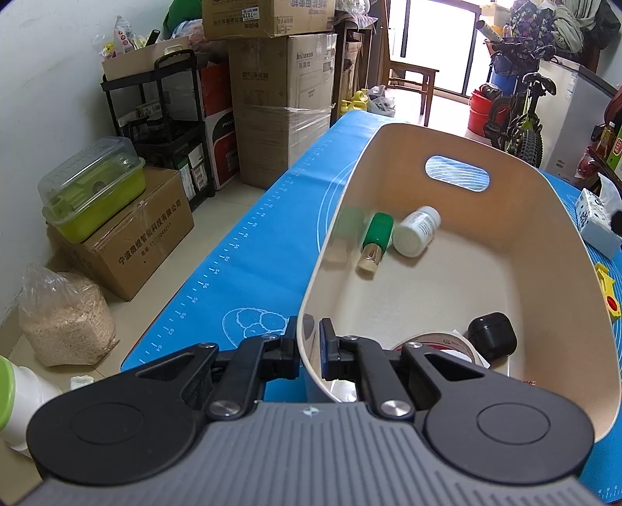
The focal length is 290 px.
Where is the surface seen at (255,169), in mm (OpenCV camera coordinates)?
(-229, -340, 1108)

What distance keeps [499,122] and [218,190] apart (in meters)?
1.618

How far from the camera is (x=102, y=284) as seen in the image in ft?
2.443

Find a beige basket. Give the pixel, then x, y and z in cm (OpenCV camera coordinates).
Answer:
[459, 288], at (15.1, 3.5, 27.1)

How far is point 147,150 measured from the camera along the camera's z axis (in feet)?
2.679

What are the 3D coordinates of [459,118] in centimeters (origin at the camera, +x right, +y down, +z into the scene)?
(123.7, -114.6, 203.1)

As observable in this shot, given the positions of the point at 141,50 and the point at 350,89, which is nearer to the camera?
the point at 141,50

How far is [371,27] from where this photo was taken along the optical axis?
1367 mm

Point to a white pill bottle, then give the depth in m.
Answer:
(416,230), 0.281 m

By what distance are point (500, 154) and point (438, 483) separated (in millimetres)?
327

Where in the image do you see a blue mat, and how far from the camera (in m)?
(248, 249), 0.304 m

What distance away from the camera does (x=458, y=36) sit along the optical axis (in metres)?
2.026

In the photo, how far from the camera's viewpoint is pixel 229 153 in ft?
3.580

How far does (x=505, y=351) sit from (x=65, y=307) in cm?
86.8

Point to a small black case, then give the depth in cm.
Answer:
(491, 336), 20.7 cm

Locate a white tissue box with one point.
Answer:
[597, 222]

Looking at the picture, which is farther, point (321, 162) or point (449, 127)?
point (449, 127)

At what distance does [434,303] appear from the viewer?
25.8 cm

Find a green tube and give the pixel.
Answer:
(375, 241)

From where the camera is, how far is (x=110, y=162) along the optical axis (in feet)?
2.109

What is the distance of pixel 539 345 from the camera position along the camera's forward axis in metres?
0.187

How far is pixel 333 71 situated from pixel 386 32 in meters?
0.846

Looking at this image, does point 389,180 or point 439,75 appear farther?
point 439,75
